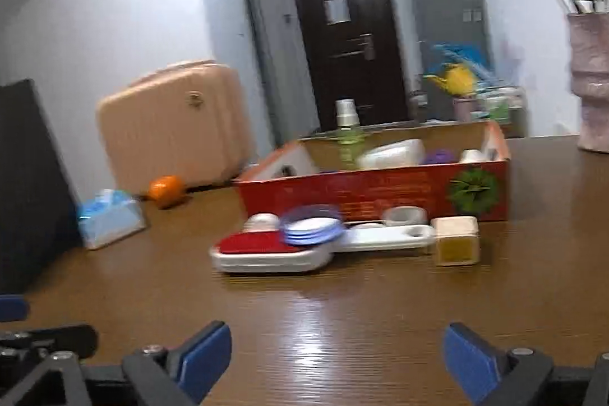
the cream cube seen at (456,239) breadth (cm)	4.2
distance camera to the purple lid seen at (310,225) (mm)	434
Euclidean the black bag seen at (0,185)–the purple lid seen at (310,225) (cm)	51.6
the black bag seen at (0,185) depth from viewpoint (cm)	50.1
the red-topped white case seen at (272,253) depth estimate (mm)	420
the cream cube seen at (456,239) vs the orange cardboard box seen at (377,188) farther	orange cardboard box
